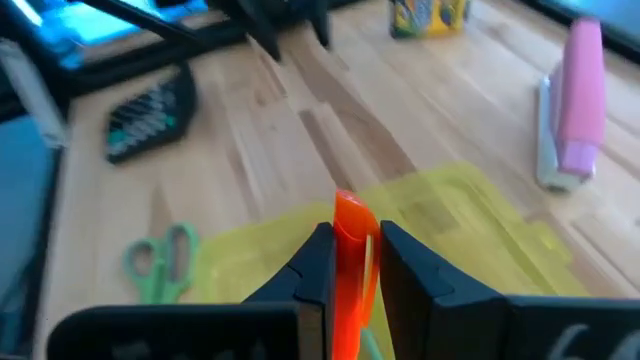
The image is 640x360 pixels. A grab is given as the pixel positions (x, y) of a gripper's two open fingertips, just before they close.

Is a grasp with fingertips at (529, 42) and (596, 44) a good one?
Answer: No

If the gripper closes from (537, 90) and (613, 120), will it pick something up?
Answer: Yes

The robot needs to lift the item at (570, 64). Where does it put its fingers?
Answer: [[536, 99], [612, 103]]

